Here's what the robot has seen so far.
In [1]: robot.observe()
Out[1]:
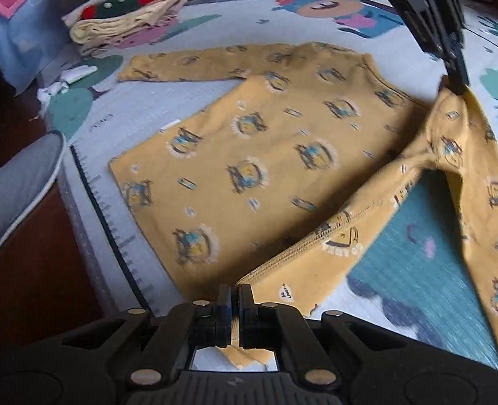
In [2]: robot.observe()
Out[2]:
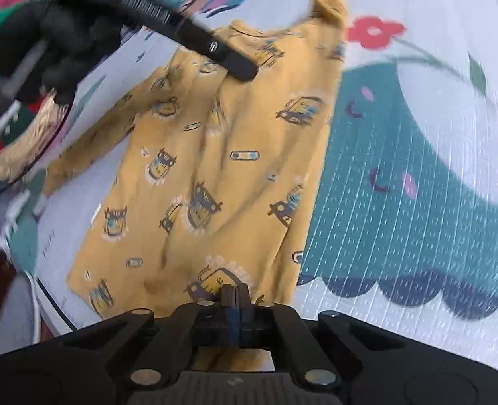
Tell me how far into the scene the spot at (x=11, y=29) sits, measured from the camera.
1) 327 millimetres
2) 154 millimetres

2)

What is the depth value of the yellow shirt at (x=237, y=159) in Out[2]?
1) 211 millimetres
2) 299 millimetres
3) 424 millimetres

1)

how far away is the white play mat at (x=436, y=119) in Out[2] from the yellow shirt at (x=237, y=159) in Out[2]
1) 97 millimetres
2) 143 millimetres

2)

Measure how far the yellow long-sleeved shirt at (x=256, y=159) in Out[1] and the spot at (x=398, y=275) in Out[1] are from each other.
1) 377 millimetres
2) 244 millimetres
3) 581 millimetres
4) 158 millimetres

4)

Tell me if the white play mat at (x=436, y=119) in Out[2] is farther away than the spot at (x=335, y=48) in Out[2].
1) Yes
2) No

2)

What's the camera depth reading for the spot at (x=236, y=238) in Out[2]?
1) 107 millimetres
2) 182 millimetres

2)

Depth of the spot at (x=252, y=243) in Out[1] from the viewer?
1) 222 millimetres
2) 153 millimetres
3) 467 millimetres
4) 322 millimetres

1)

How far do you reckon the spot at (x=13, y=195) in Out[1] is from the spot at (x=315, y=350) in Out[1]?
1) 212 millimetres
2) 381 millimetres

2)

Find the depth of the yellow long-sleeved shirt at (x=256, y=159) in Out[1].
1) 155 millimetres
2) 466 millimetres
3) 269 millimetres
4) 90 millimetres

3)

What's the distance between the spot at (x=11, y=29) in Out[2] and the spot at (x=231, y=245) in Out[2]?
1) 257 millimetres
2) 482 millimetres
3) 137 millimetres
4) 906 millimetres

1)

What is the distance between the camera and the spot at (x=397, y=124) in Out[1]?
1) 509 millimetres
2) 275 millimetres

2)

